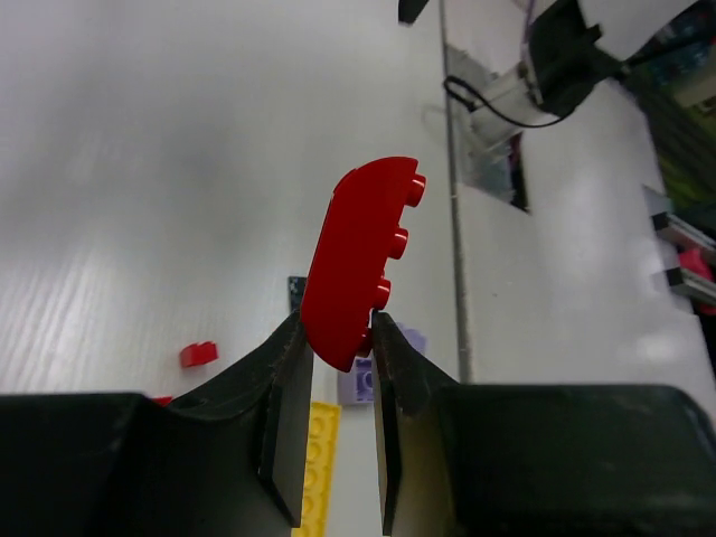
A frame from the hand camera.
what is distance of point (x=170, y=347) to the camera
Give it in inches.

Maybe 10 inches.

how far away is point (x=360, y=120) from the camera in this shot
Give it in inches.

17 inches or so.

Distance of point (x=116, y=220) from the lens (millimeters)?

Its depth is about 266 millimeters.

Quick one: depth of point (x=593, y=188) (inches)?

Approximately 27 inches.

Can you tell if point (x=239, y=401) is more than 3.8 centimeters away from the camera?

yes

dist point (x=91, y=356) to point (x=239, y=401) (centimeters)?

That's roughly 21 centimeters.

